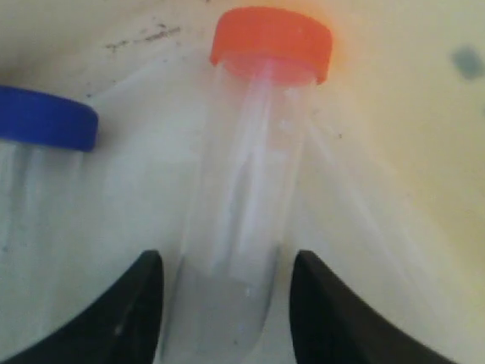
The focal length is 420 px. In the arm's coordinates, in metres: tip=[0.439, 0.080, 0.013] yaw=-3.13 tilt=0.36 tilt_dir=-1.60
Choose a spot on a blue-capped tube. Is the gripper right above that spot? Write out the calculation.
Blue-capped tube: pixel (22, 154)
Where the gripper would land: (229, 274)
Gap right in the picture ≈ -0.065 m
Gap up in the picture ≈ 0.036 m
Picture right, in the arm's axes = (cos(yaw), sin(yaw)) = (cos(-3.13), sin(-3.13)) = (-1.000, -0.012)
Picture up, in the arm's axes = (-sin(yaw), cos(yaw)) = (0.012, -1.000)
Move = gap right × picture right + gap up × picture up = -0.065 × (-1.000, -0.012) + 0.036 × (0.012, -1.000) = (0.065, -0.035) m
Target = tip + move = (0.439, 0.080) + (0.065, -0.035) = (0.504, 0.045) m
Length of the move = √(0.065² + (-0.035)²) = 0.074 m
Lined up (within 0.02 m)? 0.074 ≥ 0.02, so no
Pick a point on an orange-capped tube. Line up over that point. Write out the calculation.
Orange-capped tube: pixel (255, 154)
Where the gripper would land: (229, 274)
Gap right in the picture ≈ 0.006 m
Gap up in the picture ≈ 0.037 m
Picture right, in the arm's axes = (cos(yaw), sin(yaw)) = (cos(-3.13), sin(-3.13)) = (-1.000, -0.012)
Picture up, in the arm's axes = (-sin(yaw), cos(yaw)) = (0.012, -1.000)
Move = gap right × picture right + gap up × picture up = 0.006 × (-1.000, -0.012) + 0.037 × (0.012, -1.000) = (-0.006, -0.037) m
Target = tip + move = (0.439, 0.080) + (-0.006, -0.037) = (0.433, 0.043) m
Length of the move = √((-0.006)² + (-0.037)²) = 0.037 m
Lined up before moving (within 0.02 m)? 0.037 ≥ 0.02, so no
